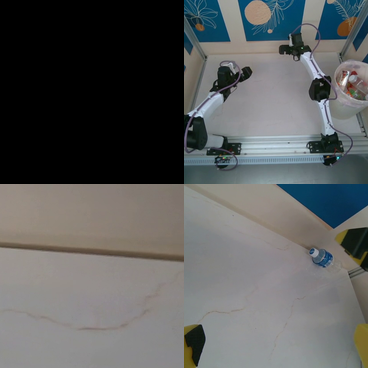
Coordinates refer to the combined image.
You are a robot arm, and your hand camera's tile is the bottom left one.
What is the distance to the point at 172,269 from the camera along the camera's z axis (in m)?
0.28

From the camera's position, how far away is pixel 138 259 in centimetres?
29.1

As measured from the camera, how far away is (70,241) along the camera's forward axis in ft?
0.99

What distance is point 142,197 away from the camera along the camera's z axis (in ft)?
0.76

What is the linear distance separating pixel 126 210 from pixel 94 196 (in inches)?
0.99

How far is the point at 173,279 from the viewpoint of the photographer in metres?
0.28

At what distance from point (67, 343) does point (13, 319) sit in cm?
5.3

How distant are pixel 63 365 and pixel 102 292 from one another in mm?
67

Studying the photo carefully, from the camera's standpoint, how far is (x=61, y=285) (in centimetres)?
29.6

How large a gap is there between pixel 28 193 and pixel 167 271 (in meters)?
0.12

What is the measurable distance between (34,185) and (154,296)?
122 millimetres

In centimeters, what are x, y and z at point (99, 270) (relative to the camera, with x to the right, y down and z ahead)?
(0.6, -0.4, 29.4)

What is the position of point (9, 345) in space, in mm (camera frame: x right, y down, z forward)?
(-67, 57, 283)

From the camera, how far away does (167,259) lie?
11.47 inches

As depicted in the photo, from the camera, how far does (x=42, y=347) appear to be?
0.907ft

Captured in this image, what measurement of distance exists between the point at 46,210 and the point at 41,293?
7.1cm

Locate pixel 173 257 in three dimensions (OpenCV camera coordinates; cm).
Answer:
(6.8, -1.5, 28.9)

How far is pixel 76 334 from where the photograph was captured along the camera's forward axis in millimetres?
274
